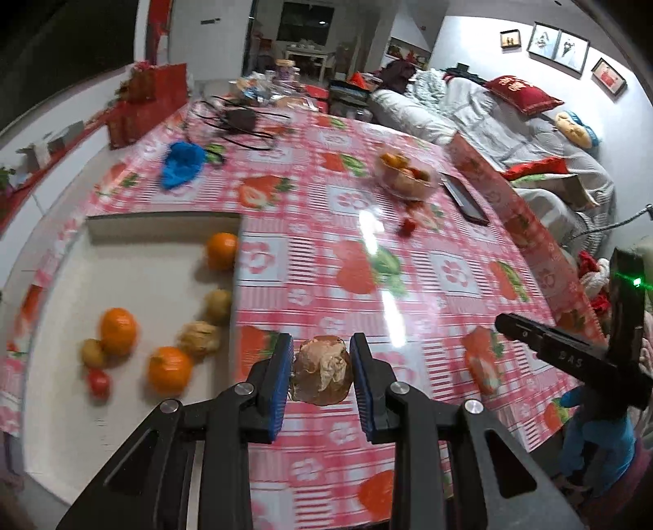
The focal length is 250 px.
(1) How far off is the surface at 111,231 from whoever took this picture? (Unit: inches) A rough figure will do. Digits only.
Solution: 8
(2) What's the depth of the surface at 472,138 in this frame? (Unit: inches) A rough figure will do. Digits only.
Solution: 57
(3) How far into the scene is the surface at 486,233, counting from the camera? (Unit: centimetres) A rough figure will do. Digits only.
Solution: 39
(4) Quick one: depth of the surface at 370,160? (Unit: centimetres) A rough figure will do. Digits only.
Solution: 45
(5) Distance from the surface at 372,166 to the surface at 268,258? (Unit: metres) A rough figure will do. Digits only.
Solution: 0.30
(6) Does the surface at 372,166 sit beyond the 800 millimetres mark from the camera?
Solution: no
